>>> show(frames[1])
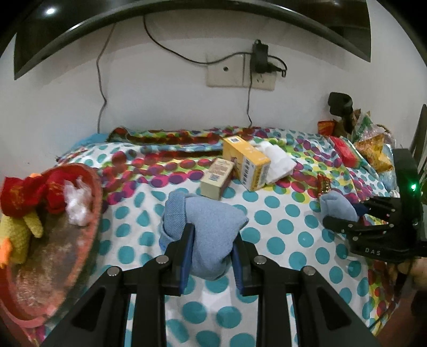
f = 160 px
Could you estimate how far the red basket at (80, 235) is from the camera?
171 millimetres from the camera.

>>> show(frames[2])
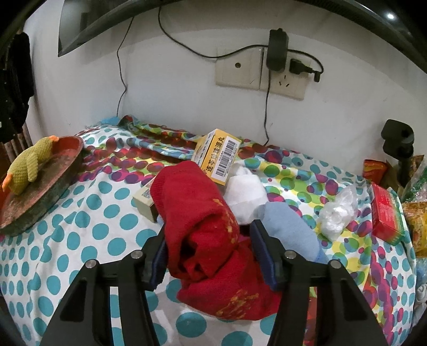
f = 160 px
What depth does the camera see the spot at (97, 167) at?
Roughly 256 millimetres from the viewpoint.

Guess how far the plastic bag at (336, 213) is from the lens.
About 150 millimetres from the camera.

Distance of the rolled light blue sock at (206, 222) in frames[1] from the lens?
I'd say 111 millimetres.

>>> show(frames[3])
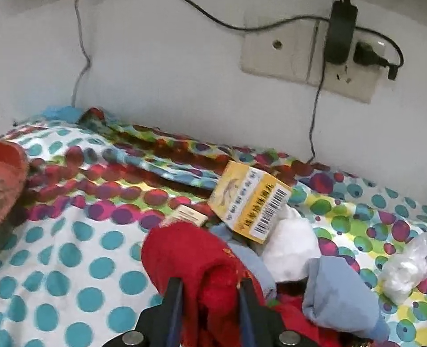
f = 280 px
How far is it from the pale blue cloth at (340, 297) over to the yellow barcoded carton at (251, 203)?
Estimated: 94 millimetres.

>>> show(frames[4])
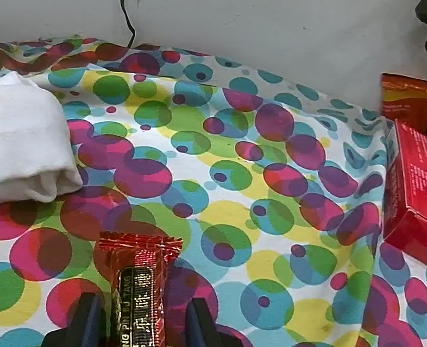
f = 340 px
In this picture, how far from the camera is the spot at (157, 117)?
Roughly 217 millimetres.

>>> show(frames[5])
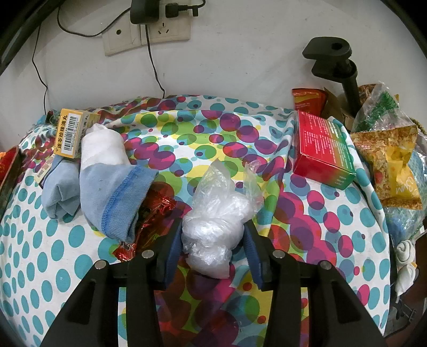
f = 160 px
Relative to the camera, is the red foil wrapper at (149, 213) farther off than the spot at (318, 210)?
No

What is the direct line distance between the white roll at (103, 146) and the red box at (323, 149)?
Approximately 231 millimetres.

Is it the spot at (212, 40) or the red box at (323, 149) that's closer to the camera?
the red box at (323, 149)

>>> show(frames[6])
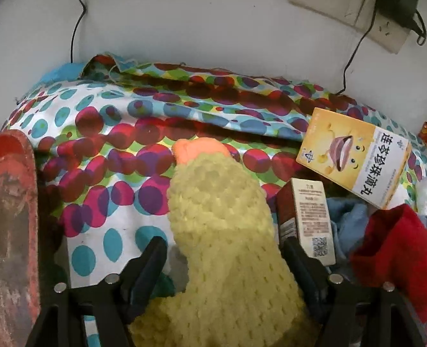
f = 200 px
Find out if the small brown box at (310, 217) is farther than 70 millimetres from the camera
Yes

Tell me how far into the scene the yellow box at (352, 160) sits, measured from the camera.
Roughly 113 millimetres.

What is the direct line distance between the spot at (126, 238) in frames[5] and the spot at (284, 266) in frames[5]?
That's roughly 97 millimetres.

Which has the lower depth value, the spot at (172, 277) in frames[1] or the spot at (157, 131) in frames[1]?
Should be the spot at (172, 277) in frames[1].

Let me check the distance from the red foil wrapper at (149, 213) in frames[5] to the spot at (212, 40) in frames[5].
approx 265 millimetres

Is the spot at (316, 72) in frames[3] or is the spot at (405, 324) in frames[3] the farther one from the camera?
The spot at (316, 72) in frames[3], I'd say.

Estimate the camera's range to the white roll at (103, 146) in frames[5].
Maybe 136 millimetres.

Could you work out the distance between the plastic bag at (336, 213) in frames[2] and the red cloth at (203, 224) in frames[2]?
Looks like 165 millimetres.

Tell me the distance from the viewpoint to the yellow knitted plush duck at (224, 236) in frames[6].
Approximately 83 millimetres.

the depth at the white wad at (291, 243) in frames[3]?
I'd say 210 millimetres.

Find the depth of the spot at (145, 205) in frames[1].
208 millimetres from the camera.

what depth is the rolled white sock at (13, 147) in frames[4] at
126 millimetres from the camera.

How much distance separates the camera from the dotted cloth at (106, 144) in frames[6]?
About 161 millimetres from the camera.

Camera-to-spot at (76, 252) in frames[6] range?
118 millimetres.

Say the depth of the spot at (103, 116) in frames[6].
Around 167 millimetres.

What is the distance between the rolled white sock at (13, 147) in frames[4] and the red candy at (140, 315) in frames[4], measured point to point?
The distance is about 90 millimetres.

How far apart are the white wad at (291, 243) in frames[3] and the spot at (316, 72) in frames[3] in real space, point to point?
approx 217 millimetres

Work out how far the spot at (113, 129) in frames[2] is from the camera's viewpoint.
331 millimetres or so.

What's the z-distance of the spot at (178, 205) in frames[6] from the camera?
It's 99 millimetres away.

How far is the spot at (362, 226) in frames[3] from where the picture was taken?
About 279 millimetres from the camera.

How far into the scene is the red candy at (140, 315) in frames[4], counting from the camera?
I'd say 102 millimetres.

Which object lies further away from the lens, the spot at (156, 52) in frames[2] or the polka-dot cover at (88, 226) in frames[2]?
That would be the spot at (156, 52) in frames[2].

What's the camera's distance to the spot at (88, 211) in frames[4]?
Close to 151 millimetres.

